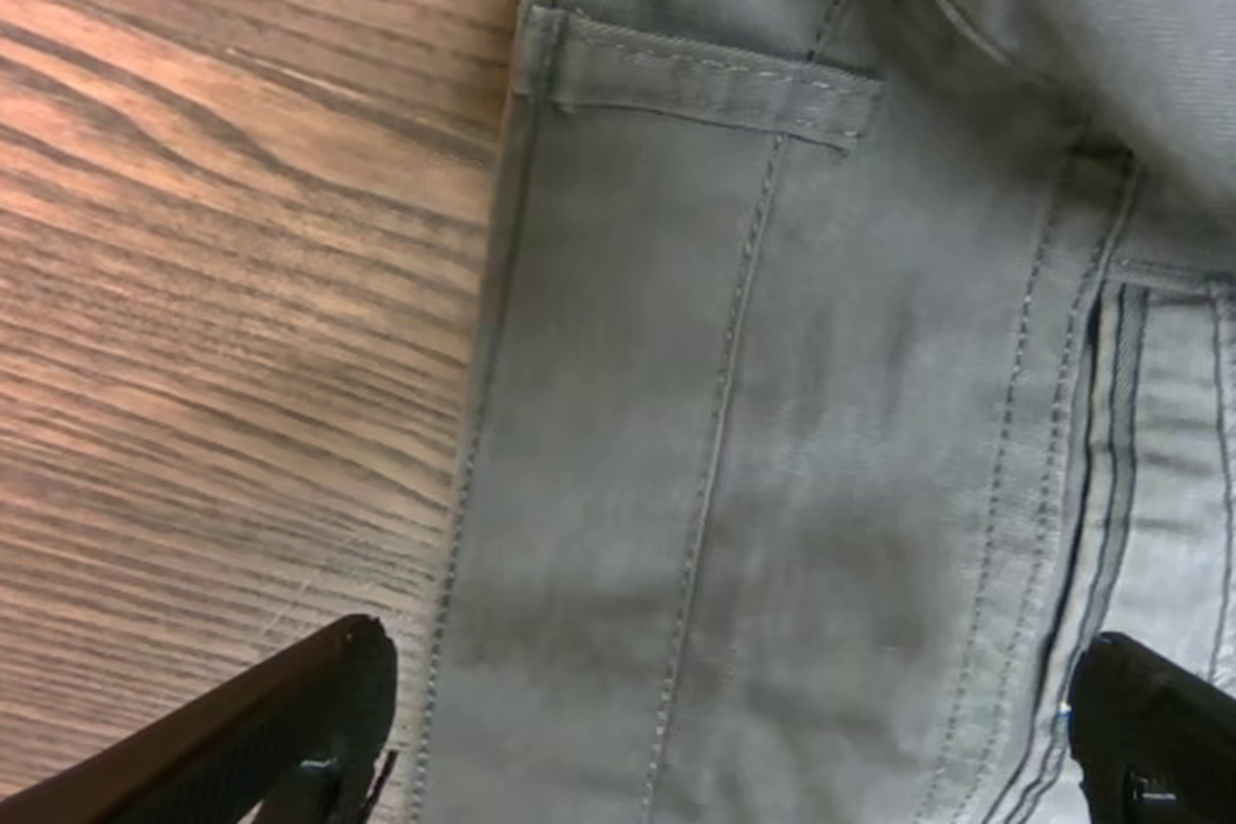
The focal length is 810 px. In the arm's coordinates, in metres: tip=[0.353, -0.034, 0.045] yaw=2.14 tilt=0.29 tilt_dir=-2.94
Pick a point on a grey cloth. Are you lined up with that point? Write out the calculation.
Grey cloth: pixel (1012, 320)
Where the gripper would land: (704, 511)
Offset right in the image ≈ 0.054 m
Offset up in the image ≈ 0.034 m
Image right, in the arm's axes = (cos(yaw), sin(yaw)) = (cos(2.14), sin(2.14)) = (-0.539, 0.842)
Image up, in the arm's axes = (-sin(yaw), cos(yaw)) = (-0.842, -0.539)
Move = offset right * image right + offset up * image up = 0.054 * (-0.539, 0.842) + 0.034 * (-0.842, -0.539) = (-0.058, 0.027) m
Target = tip + move = (0.353, -0.034) + (-0.058, 0.027) = (0.295, -0.007) m
Length of the move = sqrt((-0.058)^2 + 0.027^2) = 0.064 m
Lined up (within 0.02 m)? 0.064 >= 0.02, so no
